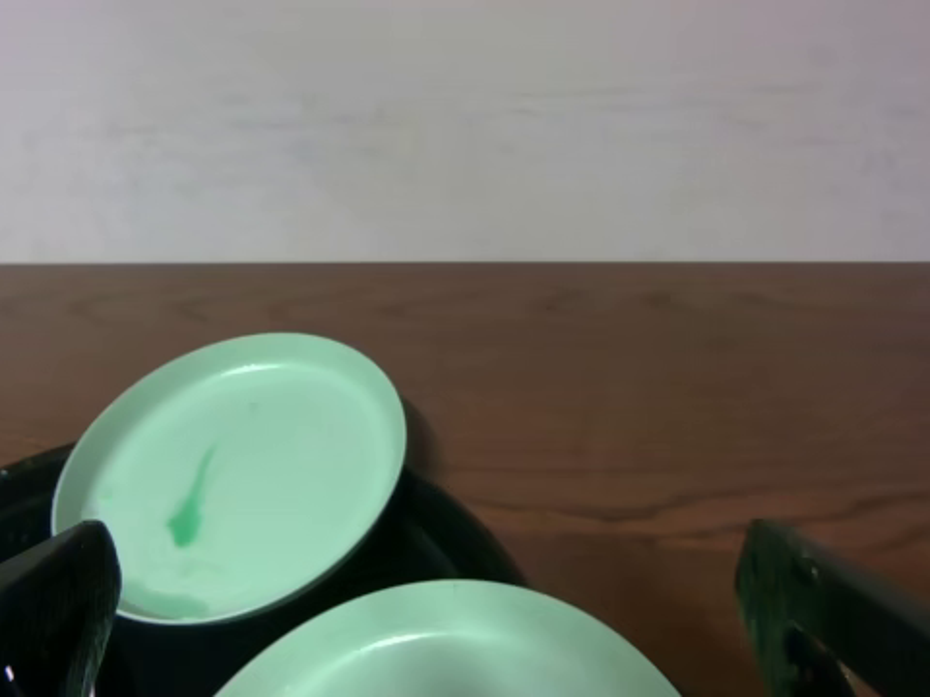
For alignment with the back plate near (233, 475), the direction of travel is left.
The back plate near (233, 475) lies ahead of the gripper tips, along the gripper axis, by 20 cm.
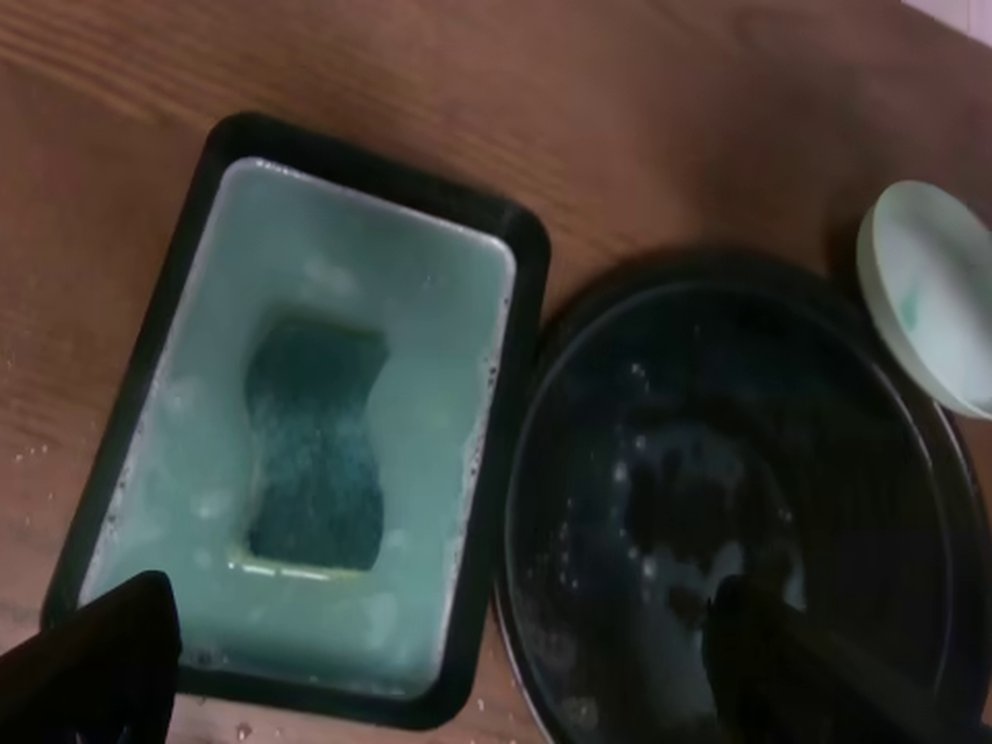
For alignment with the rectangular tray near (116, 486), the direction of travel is left.
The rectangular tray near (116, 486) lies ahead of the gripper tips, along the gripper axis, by 19 cm.
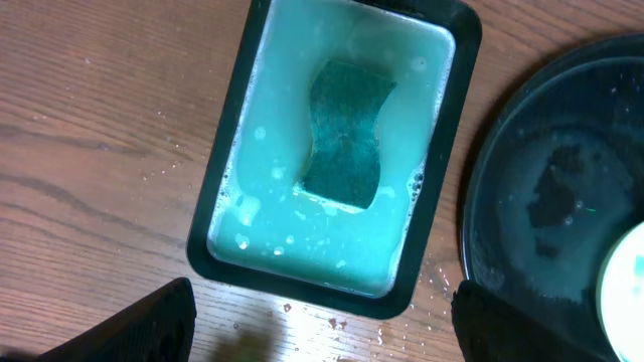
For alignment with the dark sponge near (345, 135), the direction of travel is right.
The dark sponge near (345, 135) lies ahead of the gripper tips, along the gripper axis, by 21 cm.
